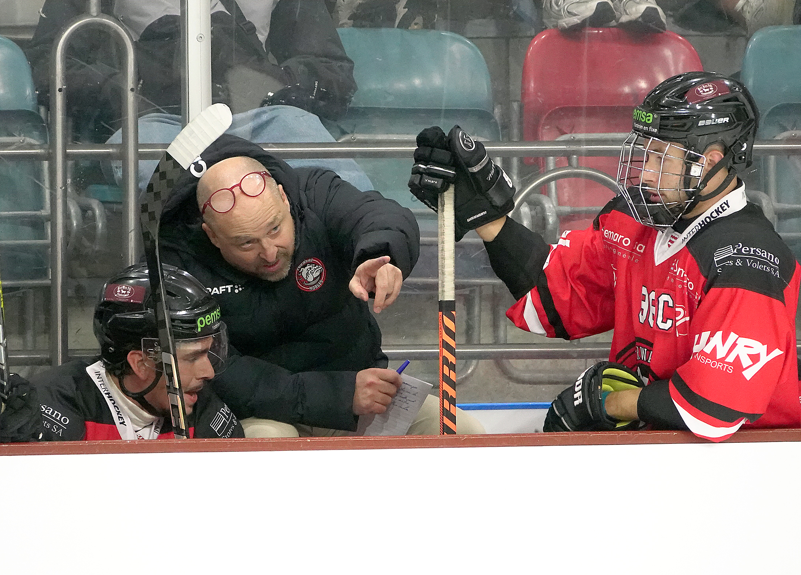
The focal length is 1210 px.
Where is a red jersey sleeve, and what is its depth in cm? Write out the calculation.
Position in the image: (734, 360)
Opposite edges: (699, 436), (764, 295)
Size in the image = sqrt((764 - 699)^2 + (436 - 295)^2) = 155 px
Actual size: about 28.4 cm
Depth = focal length * actual size / size in the image = 1210 * 28.4 / 155 = 221.7 cm
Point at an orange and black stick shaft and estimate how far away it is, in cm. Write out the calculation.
Position in the image: (447, 314)
Opposite edges: (447, 189), (447, 434)
Size in the image = 434 - 189 = 245 px
Actual size: about 46.8 cm
Depth = focal length * actual size / size in the image = 1210 * 46.8 / 245 = 231.1 cm
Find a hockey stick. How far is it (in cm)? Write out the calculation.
Position in the image: (150, 238)
Opposite edges: (174, 433), (205, 109)
Size in the image = sqrt((205 - 174)^2 + (433 - 109)^2) = 325 px
Actual size: about 55.3 cm
Depth = focal length * actual size / size in the image = 1210 * 55.3 / 325 = 205.9 cm
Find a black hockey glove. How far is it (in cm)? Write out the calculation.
Position in the image: (464, 175)
Opposite edges: (417, 137), (500, 216)
Size in the image = sqrt((500 - 417)^2 + (216 - 137)^2) = 115 px
Actual size: about 23.5 cm
Depth = focal length * actual size / size in the image = 1210 * 23.5 / 115 = 247.3 cm
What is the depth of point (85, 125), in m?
2.986
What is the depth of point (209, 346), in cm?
251.0
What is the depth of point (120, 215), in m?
2.990
